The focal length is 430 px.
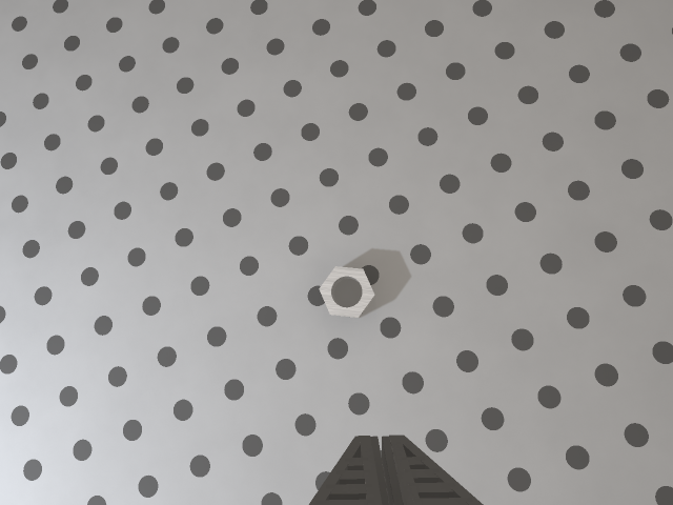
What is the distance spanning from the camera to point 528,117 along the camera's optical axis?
367 mm

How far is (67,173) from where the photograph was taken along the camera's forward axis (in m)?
0.405

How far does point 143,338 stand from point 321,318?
0.511 ft

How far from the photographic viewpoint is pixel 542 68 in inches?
14.68

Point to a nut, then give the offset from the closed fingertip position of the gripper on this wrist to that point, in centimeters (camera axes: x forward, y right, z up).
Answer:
(332, 284), offset (22.0, -1.5, 3.1)

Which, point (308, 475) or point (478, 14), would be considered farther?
point (478, 14)

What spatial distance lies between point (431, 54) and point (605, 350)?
28.6 cm

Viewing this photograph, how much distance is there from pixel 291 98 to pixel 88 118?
0.648ft

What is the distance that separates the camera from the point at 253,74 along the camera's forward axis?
1.315 ft

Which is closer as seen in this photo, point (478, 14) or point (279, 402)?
point (279, 402)

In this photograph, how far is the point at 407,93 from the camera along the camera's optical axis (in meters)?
0.382

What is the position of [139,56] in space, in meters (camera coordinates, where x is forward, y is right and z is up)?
(0.417, -0.191, 0.190)

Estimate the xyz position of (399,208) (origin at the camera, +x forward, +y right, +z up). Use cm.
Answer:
(36.6, 5.3, 3.7)

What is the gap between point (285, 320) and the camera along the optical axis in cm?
36.1

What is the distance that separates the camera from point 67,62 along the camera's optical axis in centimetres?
42.4

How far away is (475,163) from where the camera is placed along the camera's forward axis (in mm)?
366

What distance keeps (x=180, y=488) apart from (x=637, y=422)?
359mm

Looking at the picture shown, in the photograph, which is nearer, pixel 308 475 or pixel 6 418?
pixel 308 475
